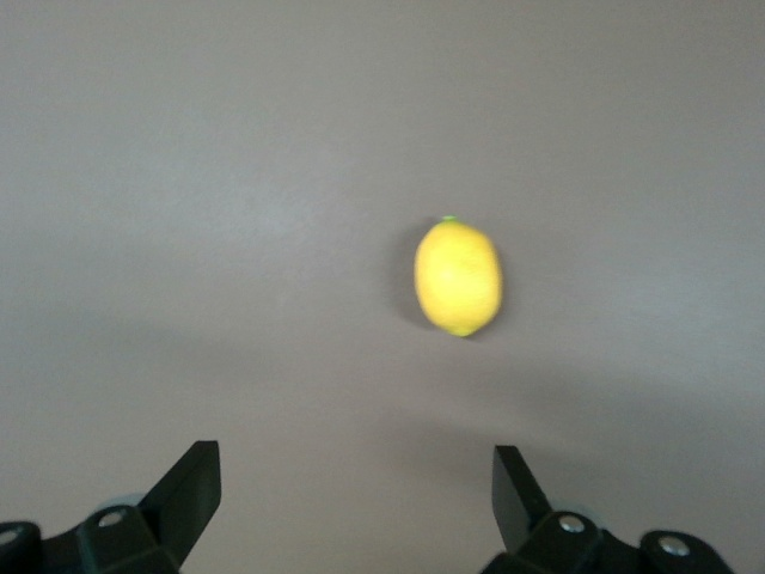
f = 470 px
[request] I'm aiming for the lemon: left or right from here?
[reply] right
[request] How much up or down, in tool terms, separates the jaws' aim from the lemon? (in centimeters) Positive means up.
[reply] +6.0
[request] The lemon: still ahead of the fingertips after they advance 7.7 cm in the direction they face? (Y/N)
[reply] Y
